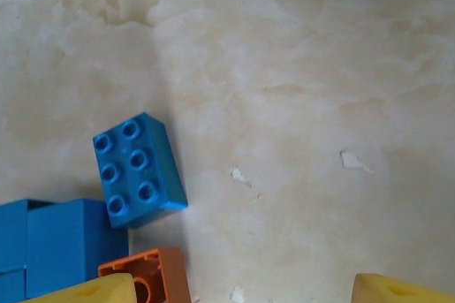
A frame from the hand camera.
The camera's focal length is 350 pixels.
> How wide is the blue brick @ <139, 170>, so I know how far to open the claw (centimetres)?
That'd be about 3.5 centimetres.
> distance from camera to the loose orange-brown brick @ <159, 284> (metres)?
The loose orange-brown brick @ <159, 284> sits about 0.145 metres away.
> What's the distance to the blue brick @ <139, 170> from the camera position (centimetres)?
It's roughly 15.6 centimetres from the lens.
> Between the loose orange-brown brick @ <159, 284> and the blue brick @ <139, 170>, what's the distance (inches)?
Best guess: 2.0 inches.
